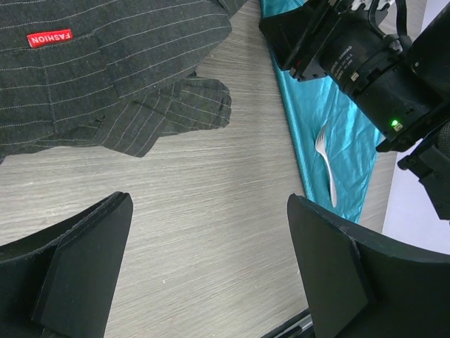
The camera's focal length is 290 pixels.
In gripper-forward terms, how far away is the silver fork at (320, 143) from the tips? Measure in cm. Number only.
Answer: 24.8
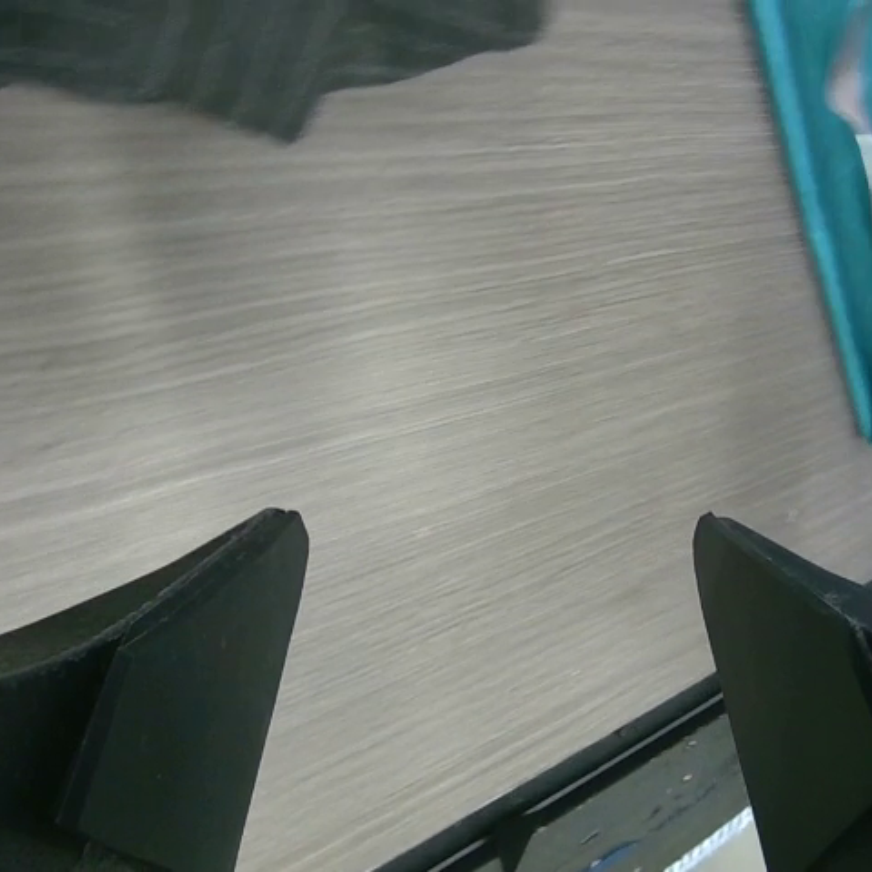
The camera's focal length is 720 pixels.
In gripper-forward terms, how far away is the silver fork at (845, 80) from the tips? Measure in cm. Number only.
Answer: 32.2
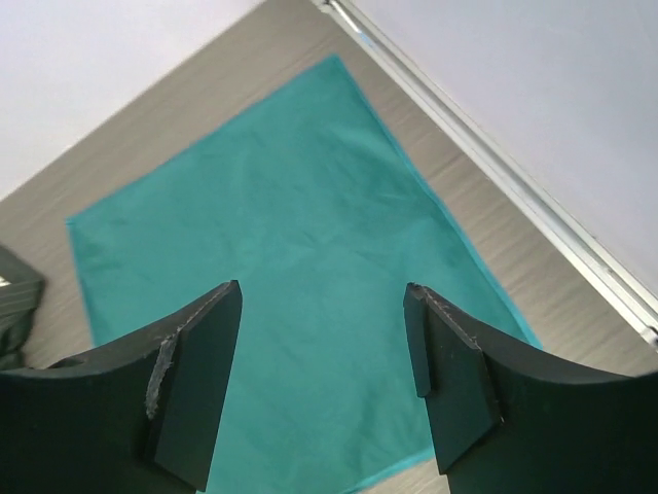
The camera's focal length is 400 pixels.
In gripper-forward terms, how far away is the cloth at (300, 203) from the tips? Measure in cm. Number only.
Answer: 27.0
